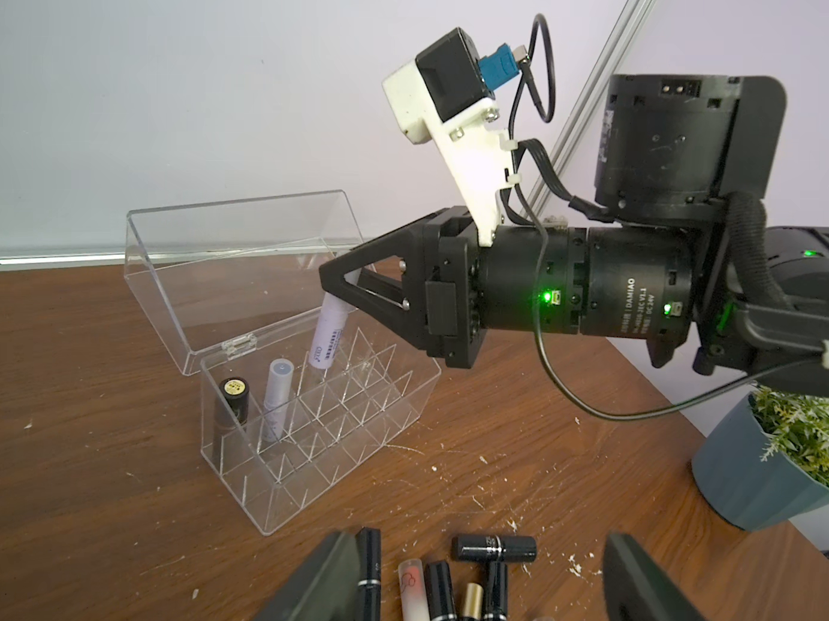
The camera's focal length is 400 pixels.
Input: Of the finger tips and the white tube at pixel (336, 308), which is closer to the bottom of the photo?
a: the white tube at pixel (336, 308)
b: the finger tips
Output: b
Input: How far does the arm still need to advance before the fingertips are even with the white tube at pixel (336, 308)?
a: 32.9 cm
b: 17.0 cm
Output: b
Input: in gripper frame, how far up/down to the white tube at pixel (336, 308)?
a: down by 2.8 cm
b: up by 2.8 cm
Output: a
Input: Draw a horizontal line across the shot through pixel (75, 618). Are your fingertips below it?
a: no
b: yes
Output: a
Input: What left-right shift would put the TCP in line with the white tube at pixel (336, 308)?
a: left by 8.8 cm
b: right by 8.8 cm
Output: a
